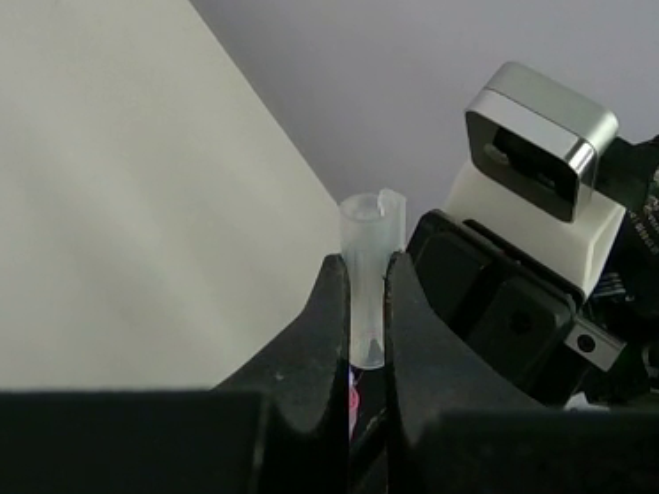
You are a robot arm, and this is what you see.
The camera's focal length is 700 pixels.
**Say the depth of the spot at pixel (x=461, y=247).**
about 22.9 cm

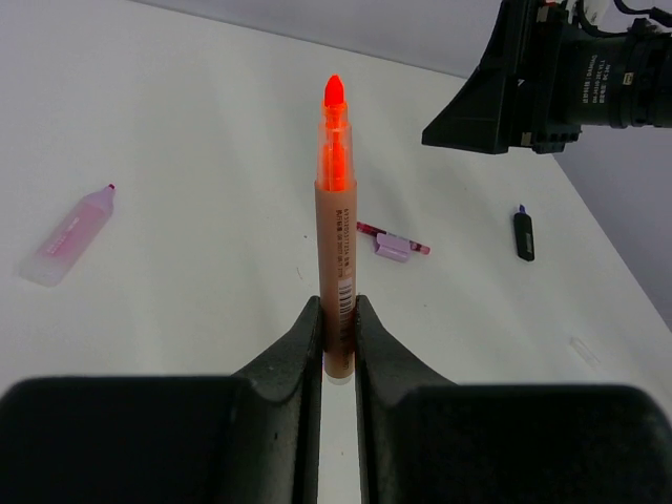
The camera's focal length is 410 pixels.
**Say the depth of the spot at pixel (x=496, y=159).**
about 67.7 cm

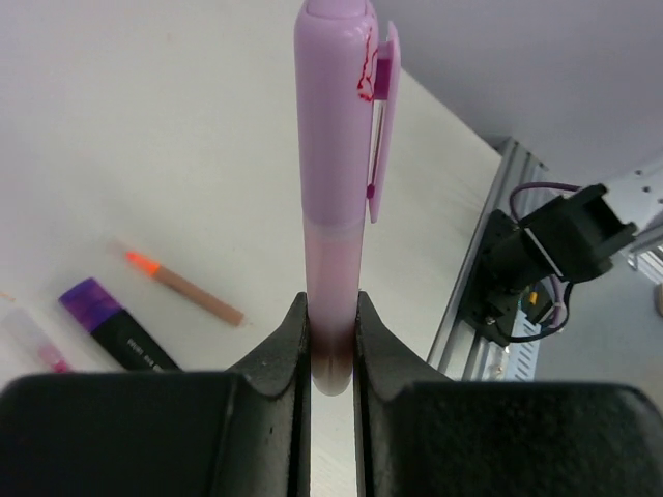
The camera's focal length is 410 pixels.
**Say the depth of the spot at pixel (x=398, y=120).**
about 56.7 cm

